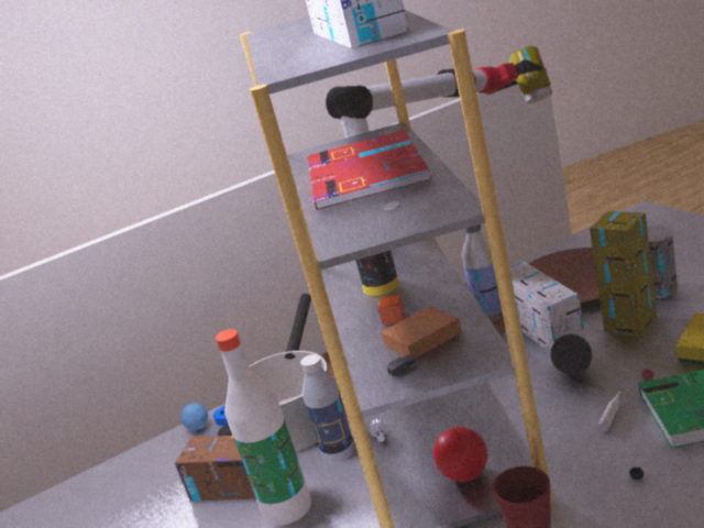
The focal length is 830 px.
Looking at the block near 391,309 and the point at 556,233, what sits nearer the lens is the block near 391,309.
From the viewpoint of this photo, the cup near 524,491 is 1.08m away.
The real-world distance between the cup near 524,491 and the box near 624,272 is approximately 0.47m.
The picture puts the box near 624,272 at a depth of 1.38m.
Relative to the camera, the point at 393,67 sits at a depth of 1.36m.
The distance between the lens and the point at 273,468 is 1.17m.
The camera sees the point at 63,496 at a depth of 1.41m.
